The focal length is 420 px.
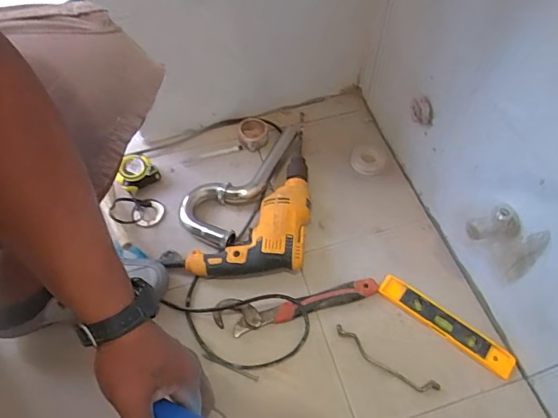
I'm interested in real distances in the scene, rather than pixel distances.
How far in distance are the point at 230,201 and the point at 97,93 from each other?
426mm

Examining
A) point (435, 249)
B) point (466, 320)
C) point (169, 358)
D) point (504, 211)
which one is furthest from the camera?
point (435, 249)

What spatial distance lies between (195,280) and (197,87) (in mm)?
378

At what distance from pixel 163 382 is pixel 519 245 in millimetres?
491

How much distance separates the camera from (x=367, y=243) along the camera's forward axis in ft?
2.526

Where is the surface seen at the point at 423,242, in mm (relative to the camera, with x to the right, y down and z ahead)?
(265, 61, 772)

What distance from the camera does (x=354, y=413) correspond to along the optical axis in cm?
62.3

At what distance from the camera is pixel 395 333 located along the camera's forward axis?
0.680 meters

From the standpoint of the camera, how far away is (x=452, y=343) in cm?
66.8

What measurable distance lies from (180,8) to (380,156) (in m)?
0.468

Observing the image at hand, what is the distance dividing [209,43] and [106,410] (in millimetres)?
622

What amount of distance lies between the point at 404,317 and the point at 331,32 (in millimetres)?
481

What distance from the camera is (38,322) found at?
2.070ft

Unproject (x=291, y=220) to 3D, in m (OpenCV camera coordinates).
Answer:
(0.021, 0.020, 0.736)

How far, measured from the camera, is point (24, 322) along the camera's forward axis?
0.624 m

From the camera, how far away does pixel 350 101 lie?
95.8 cm

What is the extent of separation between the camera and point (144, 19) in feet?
2.308

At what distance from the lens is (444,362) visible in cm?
65.2

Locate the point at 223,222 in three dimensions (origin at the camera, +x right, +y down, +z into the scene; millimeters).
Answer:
(-106, 26, 814)

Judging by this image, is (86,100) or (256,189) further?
(256,189)

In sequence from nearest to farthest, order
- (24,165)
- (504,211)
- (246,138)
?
(24,165), (504,211), (246,138)

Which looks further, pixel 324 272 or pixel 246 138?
pixel 246 138

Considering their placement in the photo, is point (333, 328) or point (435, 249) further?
point (435, 249)
